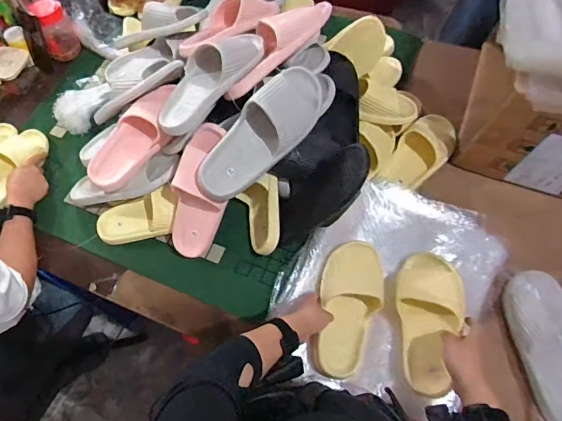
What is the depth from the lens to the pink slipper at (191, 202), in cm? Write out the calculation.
Opposite edges: (200, 126), (199, 257)
Actual size across the view ≈ 25.4 cm
Apparent size = sqrt((200 - 199)^2 + (257 - 126)^2) = 131 px
Focal length ≈ 400 px
Depth = focal length * actual size / apparent size = 400 * 25.4 / 131 = 77.6 cm
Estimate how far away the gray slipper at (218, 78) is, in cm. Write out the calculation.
Opposite edges: (255, 34), (163, 131)
Actual size across the view ≈ 24.9 cm
Apparent size = sqrt((255 - 163)^2 + (131 - 34)^2) = 134 px
Depth = focal length * actual size / apparent size = 400 * 24.9 / 134 = 74.3 cm
